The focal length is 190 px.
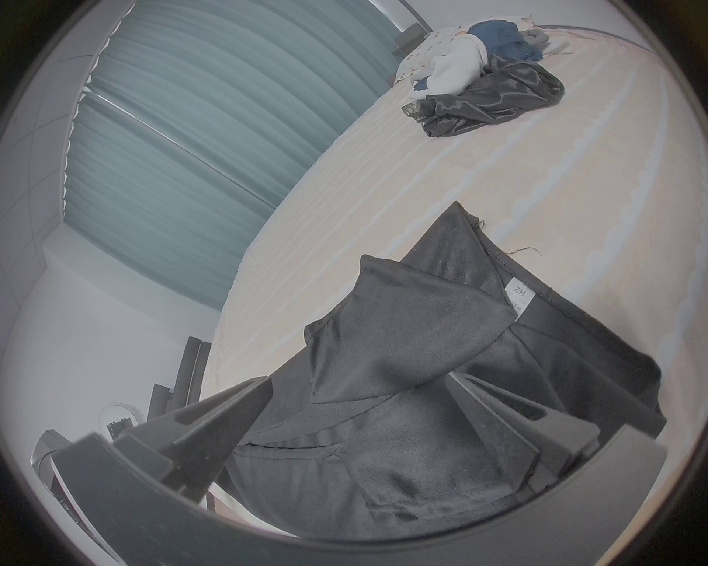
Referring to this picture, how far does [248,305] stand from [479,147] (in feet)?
2.284

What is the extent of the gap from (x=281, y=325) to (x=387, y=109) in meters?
0.825

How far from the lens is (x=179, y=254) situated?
1522 millimetres

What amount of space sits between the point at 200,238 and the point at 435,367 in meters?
2.081

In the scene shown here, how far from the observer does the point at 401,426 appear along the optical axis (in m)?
0.106

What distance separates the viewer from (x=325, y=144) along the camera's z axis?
4.023 feet

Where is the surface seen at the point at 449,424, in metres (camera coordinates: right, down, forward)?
(0.054, 0.080, 0.086)

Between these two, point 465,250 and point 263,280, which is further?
point 263,280

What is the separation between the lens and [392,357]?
0.132 metres

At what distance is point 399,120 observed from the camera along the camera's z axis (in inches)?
16.05

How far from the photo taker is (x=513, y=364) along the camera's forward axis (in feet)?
0.261

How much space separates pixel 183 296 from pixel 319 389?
2683 millimetres

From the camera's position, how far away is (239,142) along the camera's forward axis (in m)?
1.064

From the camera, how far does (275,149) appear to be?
3.849 feet

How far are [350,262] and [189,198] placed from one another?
1800 mm

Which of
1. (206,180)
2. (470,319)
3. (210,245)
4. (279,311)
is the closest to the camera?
(470,319)

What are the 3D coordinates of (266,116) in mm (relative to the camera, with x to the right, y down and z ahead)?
(-604, -1156, 991)

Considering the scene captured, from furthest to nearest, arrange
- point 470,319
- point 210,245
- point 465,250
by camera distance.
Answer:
1. point 210,245
2. point 465,250
3. point 470,319

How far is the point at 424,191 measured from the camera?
221mm

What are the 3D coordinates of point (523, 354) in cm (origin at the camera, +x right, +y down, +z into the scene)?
(9.1, 3.8, 7.8)

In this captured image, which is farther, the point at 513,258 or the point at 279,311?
the point at 279,311

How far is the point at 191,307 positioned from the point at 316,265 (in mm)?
2519

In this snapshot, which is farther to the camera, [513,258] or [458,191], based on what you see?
[458,191]
